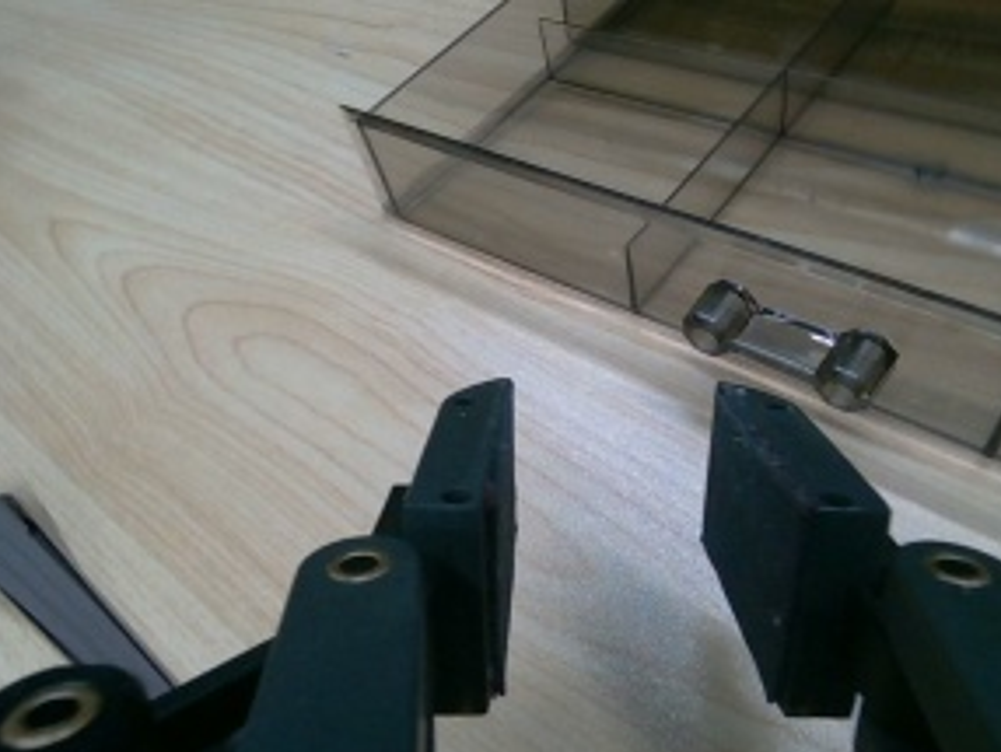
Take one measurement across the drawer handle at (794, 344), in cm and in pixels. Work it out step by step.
Actual size ≈ 3.4 cm
Edges: (695, 303), (885, 383)
Size in the image = √((885 − 695)² + (383 − 303)²) = 206 px
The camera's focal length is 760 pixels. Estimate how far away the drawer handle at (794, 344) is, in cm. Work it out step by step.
Depth = focal length × actual size ÷ size in the image = 760 × 3.4 ÷ 206 = 12.5 cm
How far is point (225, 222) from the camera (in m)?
0.209
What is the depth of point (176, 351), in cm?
17.9
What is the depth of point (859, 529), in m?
0.070
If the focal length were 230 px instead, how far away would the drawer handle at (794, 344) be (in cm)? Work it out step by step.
Depth = focal length × actual size ÷ size in the image = 230 × 3.4 ÷ 206 = 3.8 cm
